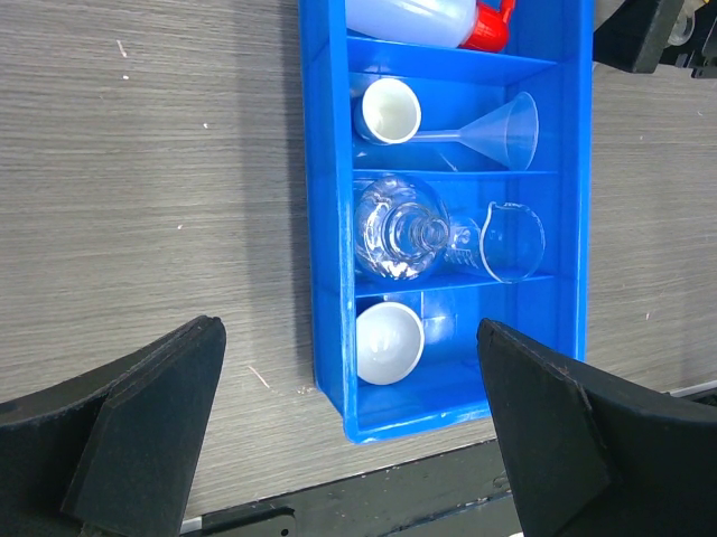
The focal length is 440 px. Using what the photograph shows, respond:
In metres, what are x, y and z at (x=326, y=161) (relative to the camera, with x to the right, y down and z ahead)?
(-0.021, -0.069, 0.276)

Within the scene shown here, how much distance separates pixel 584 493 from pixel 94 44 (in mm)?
342

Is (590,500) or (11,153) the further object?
(11,153)

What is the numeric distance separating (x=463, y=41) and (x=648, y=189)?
0.287 m

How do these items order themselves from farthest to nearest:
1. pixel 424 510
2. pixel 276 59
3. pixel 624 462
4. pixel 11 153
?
pixel 424 510 → pixel 276 59 → pixel 11 153 → pixel 624 462

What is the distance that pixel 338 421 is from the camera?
36.3cm

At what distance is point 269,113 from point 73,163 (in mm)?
133

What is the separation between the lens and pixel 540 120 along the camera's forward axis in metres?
0.352

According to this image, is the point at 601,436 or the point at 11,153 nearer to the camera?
the point at 601,436

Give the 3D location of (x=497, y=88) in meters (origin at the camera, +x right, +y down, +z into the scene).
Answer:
(0.121, -0.159, 0.382)

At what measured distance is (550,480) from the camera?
0.094 metres

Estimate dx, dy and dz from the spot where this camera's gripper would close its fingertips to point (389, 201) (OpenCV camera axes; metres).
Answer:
(0.024, -0.065, 0.150)

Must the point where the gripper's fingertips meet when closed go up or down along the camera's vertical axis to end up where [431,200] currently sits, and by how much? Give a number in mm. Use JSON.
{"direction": "up", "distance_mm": 67}

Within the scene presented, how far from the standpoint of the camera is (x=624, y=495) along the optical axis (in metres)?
0.069

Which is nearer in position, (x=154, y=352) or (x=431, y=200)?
(x=154, y=352)

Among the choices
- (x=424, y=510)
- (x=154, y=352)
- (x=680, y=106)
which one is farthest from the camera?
(x=680, y=106)

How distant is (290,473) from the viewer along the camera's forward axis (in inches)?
13.84

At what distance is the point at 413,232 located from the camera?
0.984 feet

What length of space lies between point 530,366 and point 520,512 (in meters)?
0.040

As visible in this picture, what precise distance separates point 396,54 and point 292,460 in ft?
1.037

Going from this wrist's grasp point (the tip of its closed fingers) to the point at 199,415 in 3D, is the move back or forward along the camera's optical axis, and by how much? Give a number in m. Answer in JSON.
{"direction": "back", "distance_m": 0.024}

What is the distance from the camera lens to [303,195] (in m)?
0.334

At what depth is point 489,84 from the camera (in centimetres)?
37.7

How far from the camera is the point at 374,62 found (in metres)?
0.315

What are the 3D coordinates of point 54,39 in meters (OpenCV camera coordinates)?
(-0.188, -0.143, 0.268)

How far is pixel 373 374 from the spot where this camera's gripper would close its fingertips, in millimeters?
199

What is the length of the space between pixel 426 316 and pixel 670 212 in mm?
325
